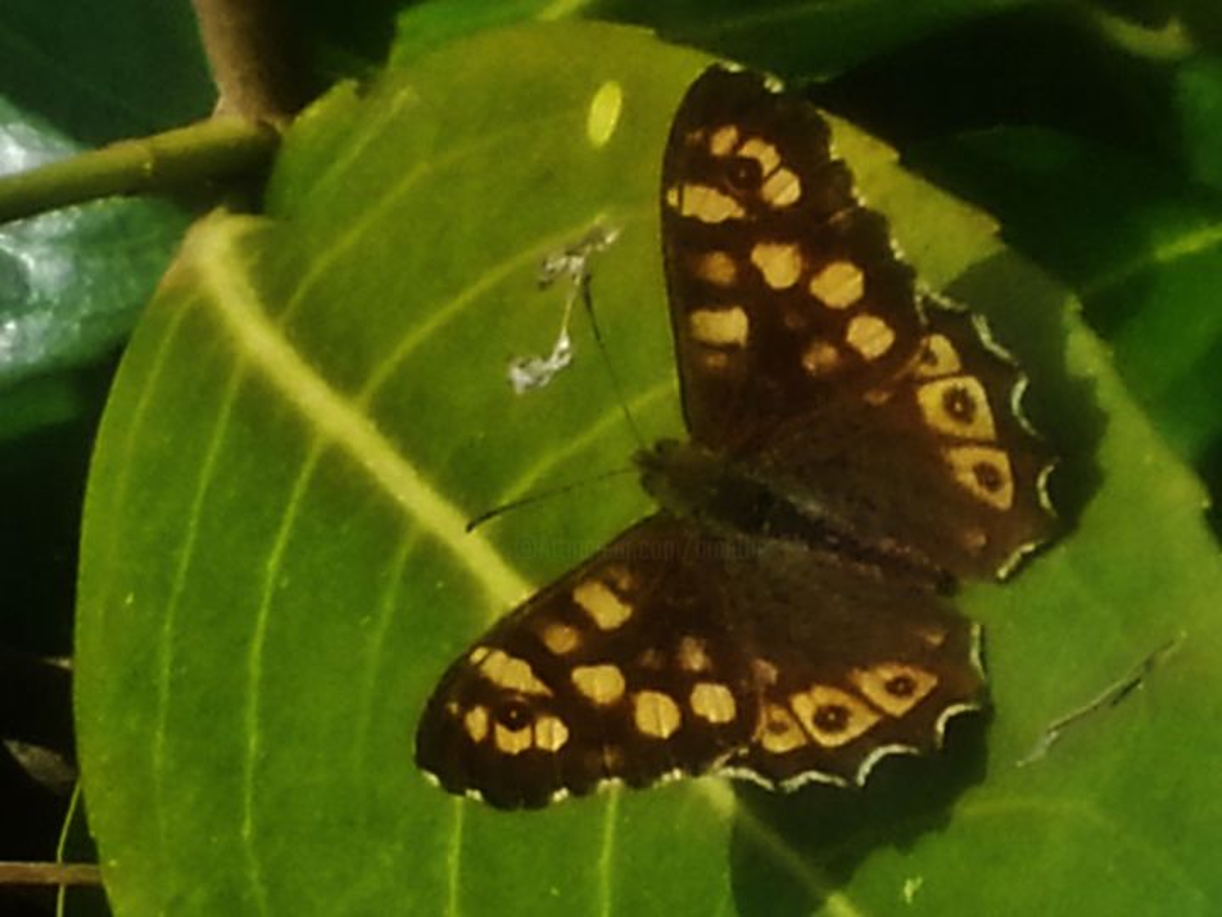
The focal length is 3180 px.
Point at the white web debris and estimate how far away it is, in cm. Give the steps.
Position in the image: (577, 289)
Opposite edges: (526, 391), (596, 225)
Apparent size = √((596 − 526)² + (391 − 225)²) = 180 px
Real size ≈ 1.1 cm
Distance = focal length × real size ÷ apparent size = 3180 × 1.1 ÷ 180 = 19.4 cm
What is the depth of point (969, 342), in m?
0.194
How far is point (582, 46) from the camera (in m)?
0.202
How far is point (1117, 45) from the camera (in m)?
0.220
